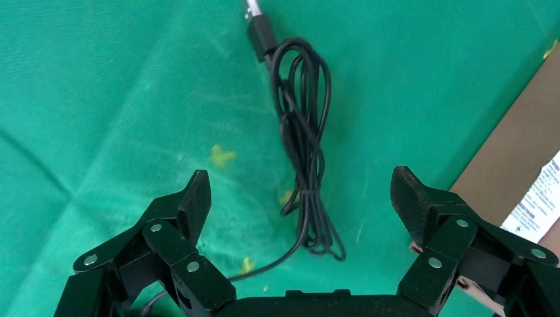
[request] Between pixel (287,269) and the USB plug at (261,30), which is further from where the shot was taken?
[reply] pixel (287,269)
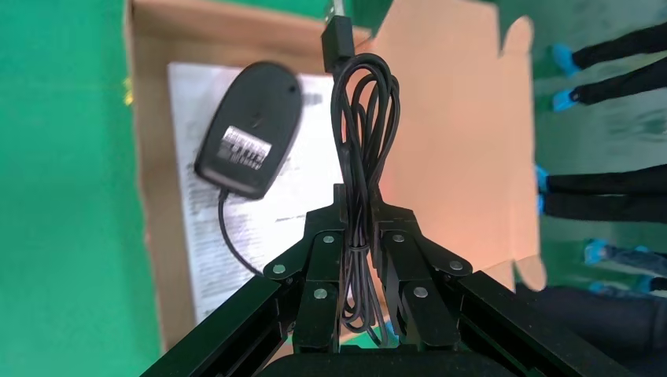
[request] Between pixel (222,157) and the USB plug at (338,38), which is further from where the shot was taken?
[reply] pixel (222,157)
